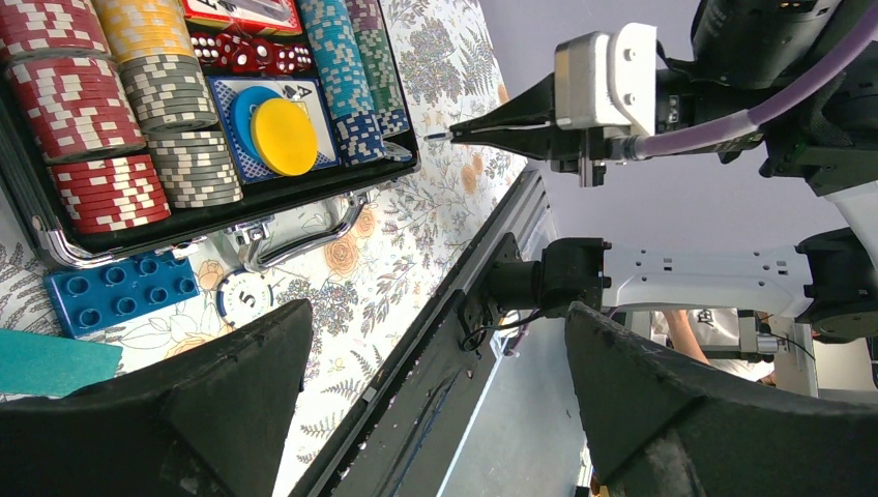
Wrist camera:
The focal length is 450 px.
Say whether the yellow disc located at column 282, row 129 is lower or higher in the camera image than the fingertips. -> higher
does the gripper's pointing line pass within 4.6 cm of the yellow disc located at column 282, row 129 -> no
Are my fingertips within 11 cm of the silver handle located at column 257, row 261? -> no
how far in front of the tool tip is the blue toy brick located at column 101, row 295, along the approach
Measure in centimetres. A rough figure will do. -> roughly 4 cm
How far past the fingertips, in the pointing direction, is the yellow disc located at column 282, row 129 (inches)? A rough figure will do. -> roughly 6 in
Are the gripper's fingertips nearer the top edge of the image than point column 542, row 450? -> yes
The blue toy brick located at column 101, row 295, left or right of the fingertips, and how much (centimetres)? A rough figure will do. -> 16 cm to the left
